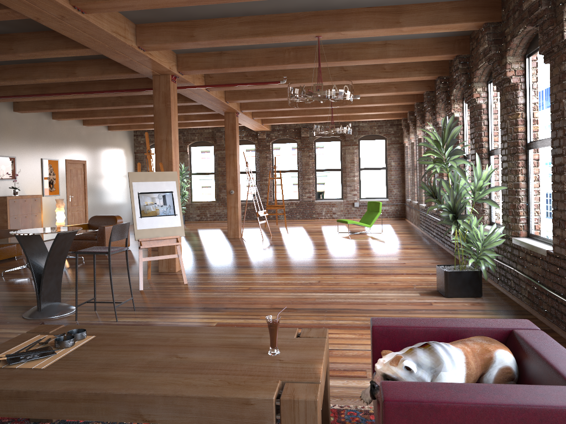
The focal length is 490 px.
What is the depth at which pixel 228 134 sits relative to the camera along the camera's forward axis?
39.3ft

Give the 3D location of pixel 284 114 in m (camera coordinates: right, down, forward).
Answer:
(0.05, -2.04, 13.24)

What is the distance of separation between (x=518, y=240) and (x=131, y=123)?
11218 mm

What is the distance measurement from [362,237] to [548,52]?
754cm

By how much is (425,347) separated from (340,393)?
1163mm

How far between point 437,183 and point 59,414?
9.07 m

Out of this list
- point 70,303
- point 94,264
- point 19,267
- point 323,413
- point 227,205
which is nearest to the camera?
point 323,413

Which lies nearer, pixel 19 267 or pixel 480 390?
pixel 480 390

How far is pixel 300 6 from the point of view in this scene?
222 inches

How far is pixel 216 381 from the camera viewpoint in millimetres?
2069

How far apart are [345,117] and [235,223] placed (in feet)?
16.1

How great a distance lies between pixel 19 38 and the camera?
6316mm

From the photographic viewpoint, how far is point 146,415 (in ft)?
6.44

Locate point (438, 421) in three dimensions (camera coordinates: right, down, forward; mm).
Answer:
(546, 818, 1723)

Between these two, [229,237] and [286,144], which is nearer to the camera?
[229,237]

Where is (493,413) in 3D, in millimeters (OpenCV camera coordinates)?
(730, 779, 1698)

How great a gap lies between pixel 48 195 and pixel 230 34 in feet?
28.0

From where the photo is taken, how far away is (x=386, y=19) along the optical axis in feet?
18.7

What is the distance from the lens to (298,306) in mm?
5405

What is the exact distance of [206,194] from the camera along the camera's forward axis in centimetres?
1724

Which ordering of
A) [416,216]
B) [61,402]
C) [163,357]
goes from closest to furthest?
1. [61,402]
2. [163,357]
3. [416,216]

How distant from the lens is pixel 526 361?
2240mm

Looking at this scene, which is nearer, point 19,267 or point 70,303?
point 70,303
